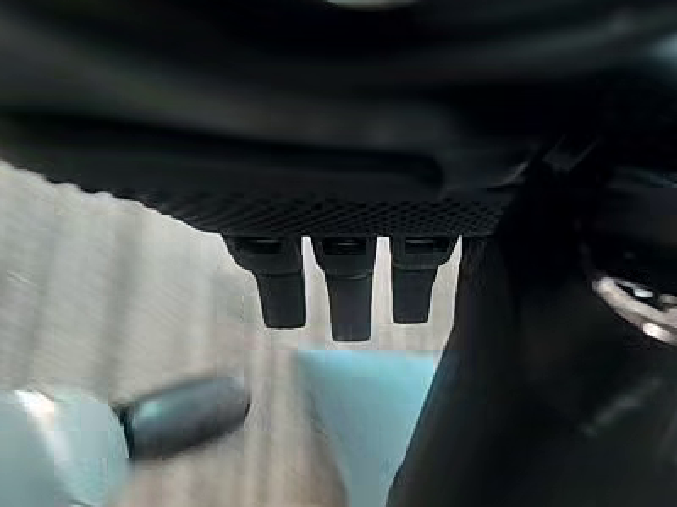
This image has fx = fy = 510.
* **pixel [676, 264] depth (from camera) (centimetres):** 6.3
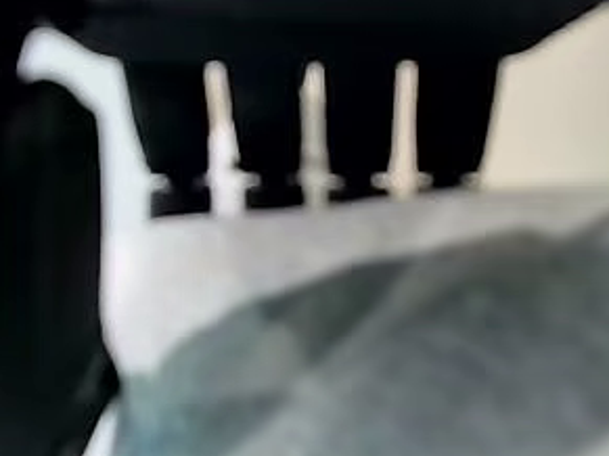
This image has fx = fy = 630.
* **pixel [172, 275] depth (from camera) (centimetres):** 9.7
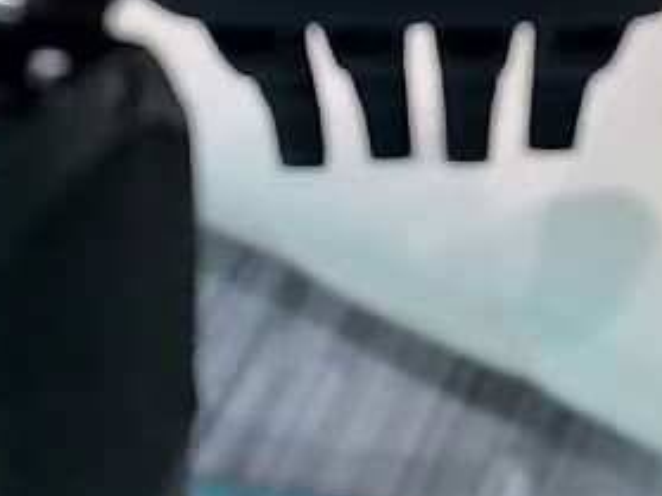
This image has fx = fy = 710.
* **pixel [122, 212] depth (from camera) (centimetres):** 8.0
